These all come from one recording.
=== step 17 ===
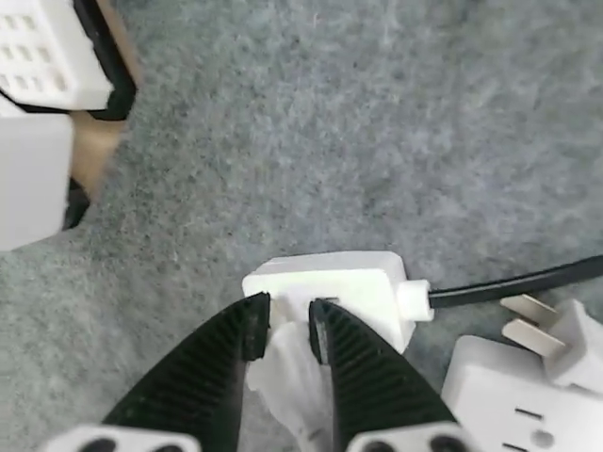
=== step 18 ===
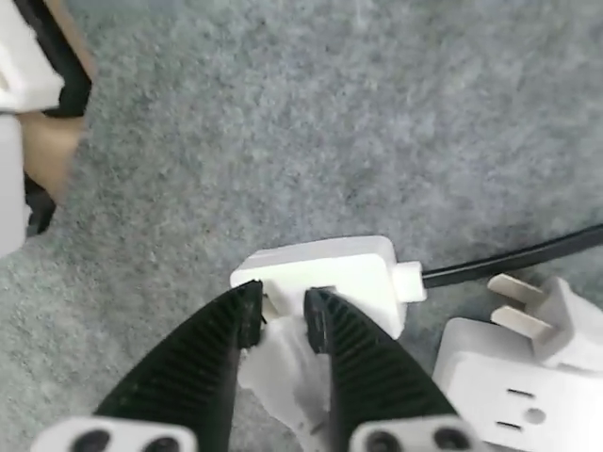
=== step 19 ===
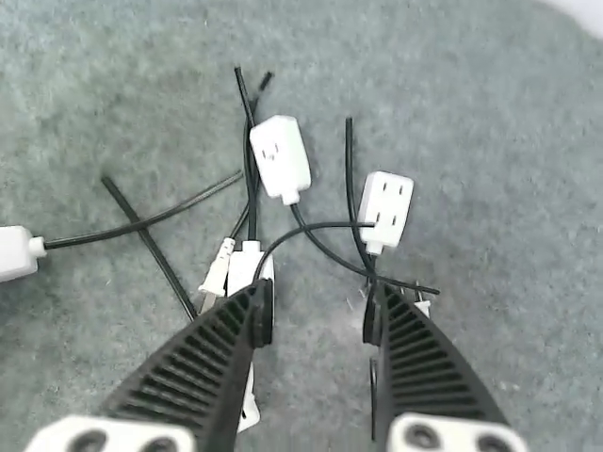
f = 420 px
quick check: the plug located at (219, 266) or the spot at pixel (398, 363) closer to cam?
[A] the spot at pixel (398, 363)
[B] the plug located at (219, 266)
A
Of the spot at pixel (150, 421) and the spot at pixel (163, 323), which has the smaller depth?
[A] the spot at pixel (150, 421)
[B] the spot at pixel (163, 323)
A
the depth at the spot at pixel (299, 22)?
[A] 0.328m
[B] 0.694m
A
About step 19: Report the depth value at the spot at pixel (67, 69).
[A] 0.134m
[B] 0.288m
B
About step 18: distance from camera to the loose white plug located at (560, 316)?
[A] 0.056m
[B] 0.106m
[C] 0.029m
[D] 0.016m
B
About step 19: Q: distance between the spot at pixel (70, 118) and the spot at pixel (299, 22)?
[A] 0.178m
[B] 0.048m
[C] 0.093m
A
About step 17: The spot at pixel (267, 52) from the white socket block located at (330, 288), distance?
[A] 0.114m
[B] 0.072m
B
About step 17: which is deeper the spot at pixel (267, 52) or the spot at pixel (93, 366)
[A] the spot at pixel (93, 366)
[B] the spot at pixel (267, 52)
A
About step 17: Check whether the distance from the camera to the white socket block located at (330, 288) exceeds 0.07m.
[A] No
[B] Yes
B
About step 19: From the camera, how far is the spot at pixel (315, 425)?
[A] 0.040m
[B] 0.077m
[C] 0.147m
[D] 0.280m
D
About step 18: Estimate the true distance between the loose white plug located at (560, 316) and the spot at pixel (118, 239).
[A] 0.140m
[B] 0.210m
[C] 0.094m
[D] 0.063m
A
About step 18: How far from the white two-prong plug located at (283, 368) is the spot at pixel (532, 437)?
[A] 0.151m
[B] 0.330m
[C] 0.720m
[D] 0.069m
D
